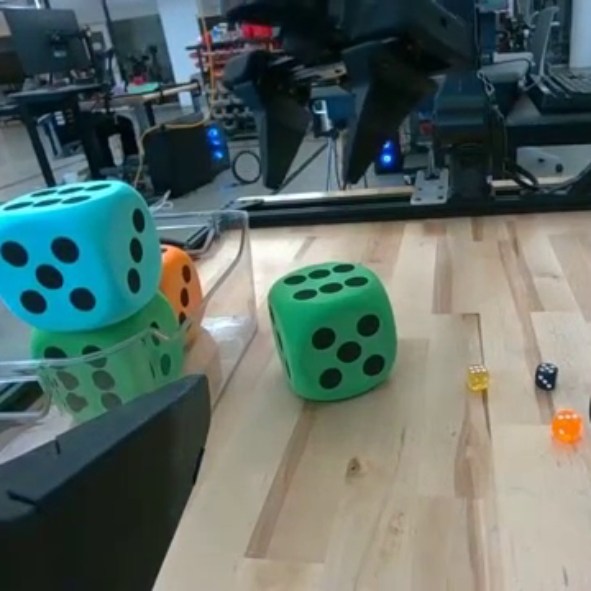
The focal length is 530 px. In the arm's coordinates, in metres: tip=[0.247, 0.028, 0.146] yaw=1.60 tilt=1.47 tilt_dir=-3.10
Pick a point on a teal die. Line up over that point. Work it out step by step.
Teal die: pixel (73, 248)
Where the gripper would land: below the image
Offset right in the image ≈ -0.182 m
Offset up in the image ≈ 0.203 m
Image right, in the arm's axes = (cos(yaw), sin(yaw)) = (cos(1.60), sin(1.60)) = (-0.029, 1.000)
Image up, in the arm's axes = (-sin(yaw), cos(yaw)) = (-1.000, -0.029)
Move = offset right * image right + offset up * image up = -0.182 * (-0.029, 1.000) + 0.203 * (-1.000, -0.029) = (-0.198, -0.188) m
New position = tip + move = (0.247, 0.028) + (-0.198, -0.188) = (0.049, -0.160) m
Length of the move = sqrt((-0.198)^2 + (-0.188)^2) = 0.273 m
Lined up before moving (within 0.02 m)? 0.273 >= 0.02, so no
